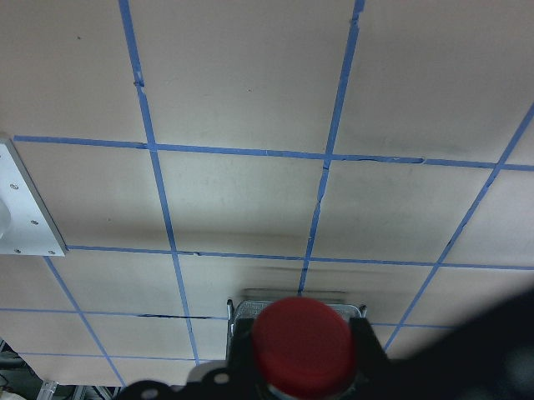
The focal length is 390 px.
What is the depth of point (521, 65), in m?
0.428
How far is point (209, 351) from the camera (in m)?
0.986
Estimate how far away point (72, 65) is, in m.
0.440
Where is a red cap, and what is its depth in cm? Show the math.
Position in the image: (303, 343)
Edge pixels: (253, 350), (353, 345)
Span in the image = √((353 - 253)² + (350 - 345)²) = 100 px
Real span ≈ 3.3 cm
Distance from the camera = focal length × real span / span in the image = 390 × 3.3 / 100 = 12.9 cm
